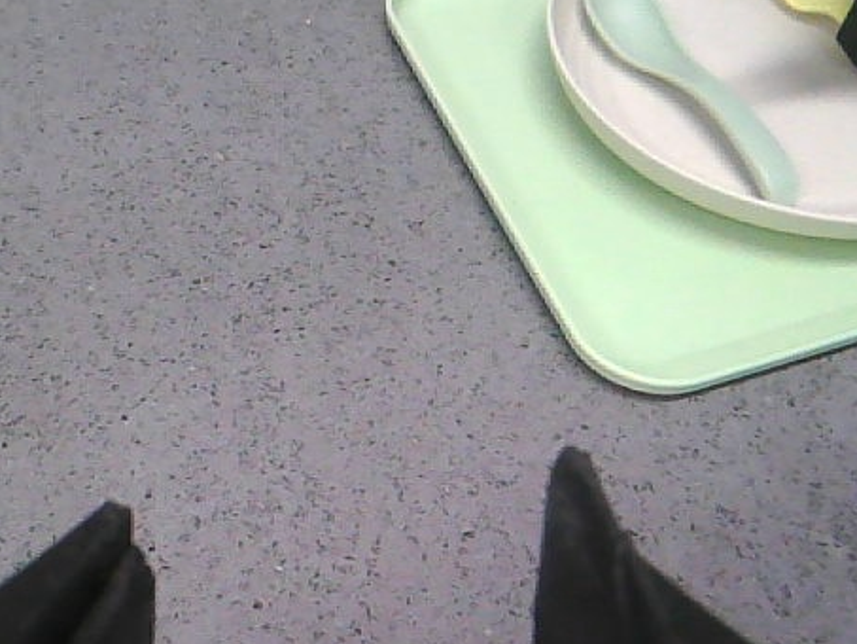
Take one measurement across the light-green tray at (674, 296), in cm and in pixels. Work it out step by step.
True size ~ 23.8 cm
Edges: (393, 35), (842, 343)
Size in pixels = sqrt((842 - 393)**2 + (343 - 35)**2) = 544 px
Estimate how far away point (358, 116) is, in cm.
42.2
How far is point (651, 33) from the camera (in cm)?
43.0
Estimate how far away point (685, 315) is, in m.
0.359
